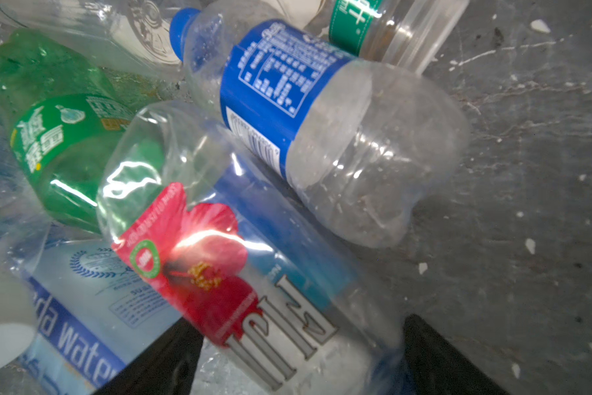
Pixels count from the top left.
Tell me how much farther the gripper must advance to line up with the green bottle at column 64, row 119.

Approx. 50 millimetres.

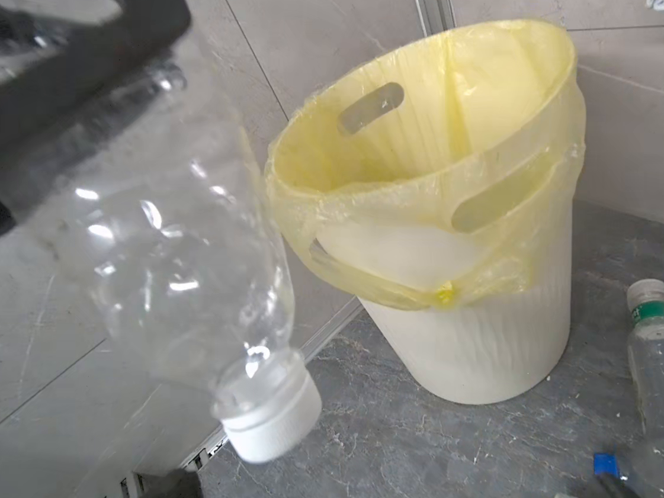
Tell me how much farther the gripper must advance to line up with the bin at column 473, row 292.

Approx. 191 millimetres.

